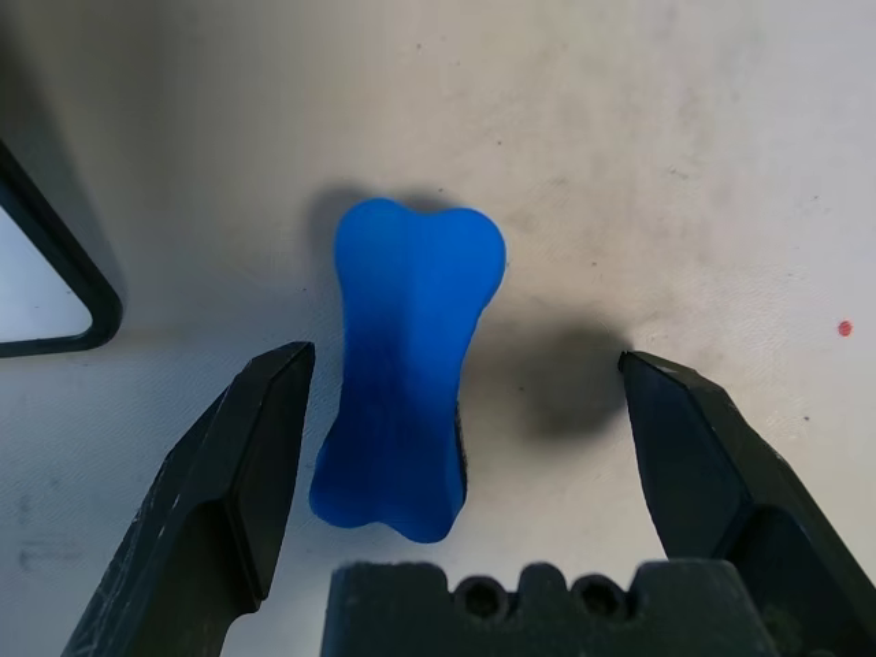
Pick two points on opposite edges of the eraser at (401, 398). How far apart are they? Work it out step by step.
Real size ≈ 7.8 cm
Edges: (386, 524), (424, 212)
Size in pixels = √((424 − 386)² + (524 − 212)²) = 314 px
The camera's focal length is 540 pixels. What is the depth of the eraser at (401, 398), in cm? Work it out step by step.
Depth = focal length × real size ÷ size in pixels = 540 × 7.8 ÷ 314 = 13.4 cm
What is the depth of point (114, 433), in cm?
15.0
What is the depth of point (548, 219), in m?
0.14
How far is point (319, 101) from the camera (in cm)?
13.4
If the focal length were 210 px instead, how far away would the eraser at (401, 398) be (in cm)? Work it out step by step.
Depth = focal length × real size ÷ size in pixels = 210 × 7.8 ÷ 314 = 5.2 cm
